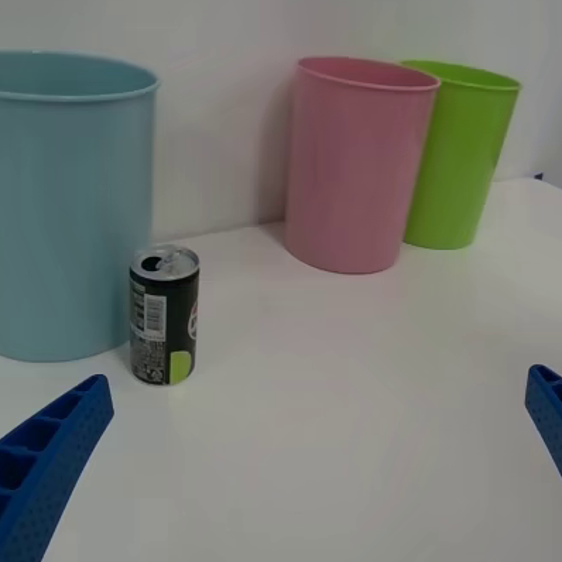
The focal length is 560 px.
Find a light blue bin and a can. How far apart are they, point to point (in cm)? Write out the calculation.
Light blue bin: at (57, 199), depth: about 39.4 cm
Can: at (165, 315), depth: about 41.5 cm
Difference in the image plane: about 11.2 cm
Depth difference = 41.5 - 39.4 = 2.1 cm
Distance = sqrt(difference in the image plane^2 + depth difference^2) = sqrt(11.2^2 + 2.1^2) = 11.4 cm
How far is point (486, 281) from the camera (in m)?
0.672
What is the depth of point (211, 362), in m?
0.477
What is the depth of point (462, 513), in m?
0.359
